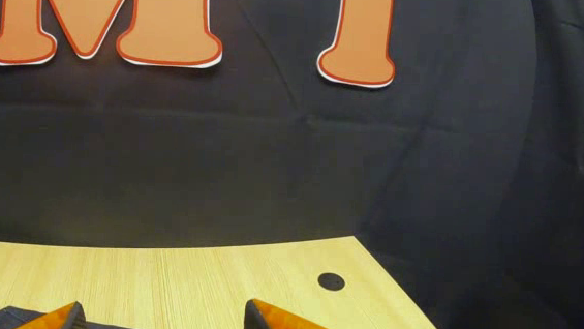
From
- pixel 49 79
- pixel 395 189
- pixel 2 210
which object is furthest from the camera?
pixel 395 189

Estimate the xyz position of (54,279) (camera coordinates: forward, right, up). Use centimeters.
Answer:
(42.8, -38.5, -23.4)

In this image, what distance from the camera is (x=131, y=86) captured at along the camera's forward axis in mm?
439

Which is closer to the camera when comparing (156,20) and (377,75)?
(156,20)

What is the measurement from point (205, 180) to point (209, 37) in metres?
0.276

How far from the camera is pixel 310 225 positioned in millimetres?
726

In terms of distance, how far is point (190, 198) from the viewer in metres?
0.576

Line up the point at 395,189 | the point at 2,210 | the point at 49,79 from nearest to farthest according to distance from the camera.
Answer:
the point at 49,79
the point at 2,210
the point at 395,189

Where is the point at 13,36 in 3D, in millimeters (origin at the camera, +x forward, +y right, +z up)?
(326, -383, 228)

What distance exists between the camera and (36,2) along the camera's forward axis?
1.044ft

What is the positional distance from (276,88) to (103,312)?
0.490m

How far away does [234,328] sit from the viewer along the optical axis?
456 millimetres

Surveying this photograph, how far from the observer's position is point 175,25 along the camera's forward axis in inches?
16.46

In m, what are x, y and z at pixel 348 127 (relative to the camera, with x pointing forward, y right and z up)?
(0.622, 0.111, 0.075)

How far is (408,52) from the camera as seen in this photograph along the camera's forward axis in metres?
0.587

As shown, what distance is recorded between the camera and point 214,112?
51.0 cm

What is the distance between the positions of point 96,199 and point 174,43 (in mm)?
335

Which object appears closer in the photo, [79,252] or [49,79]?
[49,79]

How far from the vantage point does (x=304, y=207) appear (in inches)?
27.13

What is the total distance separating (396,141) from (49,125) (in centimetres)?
66.0

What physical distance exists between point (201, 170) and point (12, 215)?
384 millimetres

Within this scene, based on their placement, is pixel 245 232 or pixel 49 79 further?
pixel 245 232

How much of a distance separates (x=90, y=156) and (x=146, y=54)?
21.5cm
